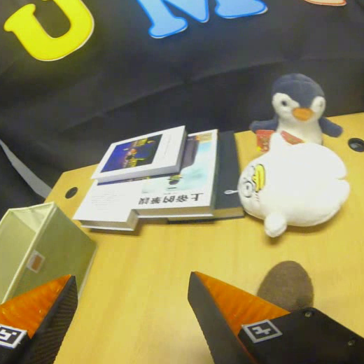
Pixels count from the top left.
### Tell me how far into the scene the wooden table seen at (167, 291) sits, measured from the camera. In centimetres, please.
36.7cm

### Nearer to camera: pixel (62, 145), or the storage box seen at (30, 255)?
The storage box seen at (30, 255)

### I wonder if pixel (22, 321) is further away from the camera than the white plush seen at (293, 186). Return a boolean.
False

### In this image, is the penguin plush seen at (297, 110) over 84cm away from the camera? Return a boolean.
False

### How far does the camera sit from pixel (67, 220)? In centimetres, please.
42.8cm

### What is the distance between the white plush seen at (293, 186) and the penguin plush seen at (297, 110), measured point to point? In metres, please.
0.147m

